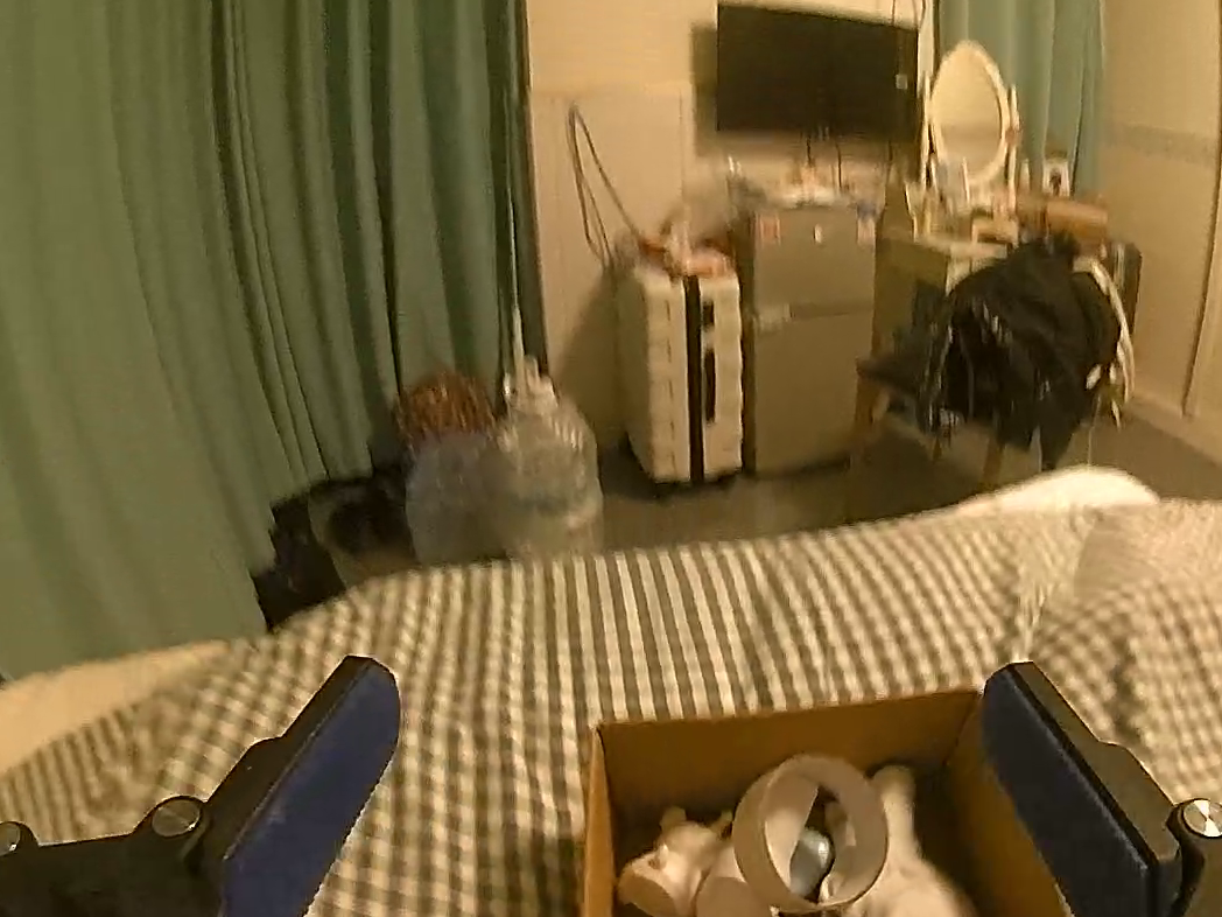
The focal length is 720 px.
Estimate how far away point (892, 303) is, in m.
2.127
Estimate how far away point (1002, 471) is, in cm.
153.8
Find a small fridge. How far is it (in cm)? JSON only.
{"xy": [809, 261], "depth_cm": 188.3}
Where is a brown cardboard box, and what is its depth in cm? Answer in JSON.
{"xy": [700, 762], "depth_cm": 35.2}
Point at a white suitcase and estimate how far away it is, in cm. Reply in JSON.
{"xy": [680, 324], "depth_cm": 180.1}
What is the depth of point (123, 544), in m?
0.906
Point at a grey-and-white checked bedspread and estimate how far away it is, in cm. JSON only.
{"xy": [1217, 641], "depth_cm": 42.6}
